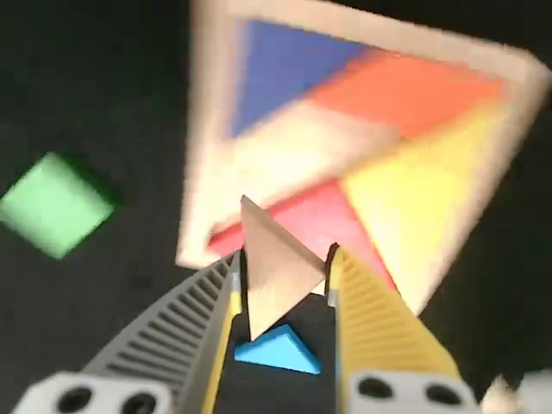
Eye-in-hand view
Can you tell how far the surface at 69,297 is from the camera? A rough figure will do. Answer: 21 centimeters
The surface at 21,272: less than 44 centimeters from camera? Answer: yes
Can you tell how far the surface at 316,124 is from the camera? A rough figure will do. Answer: 16 centimeters
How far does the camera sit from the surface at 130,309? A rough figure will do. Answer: 21 centimeters
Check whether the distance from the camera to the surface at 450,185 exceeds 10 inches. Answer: no
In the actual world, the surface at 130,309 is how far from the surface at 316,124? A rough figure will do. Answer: 14 centimeters
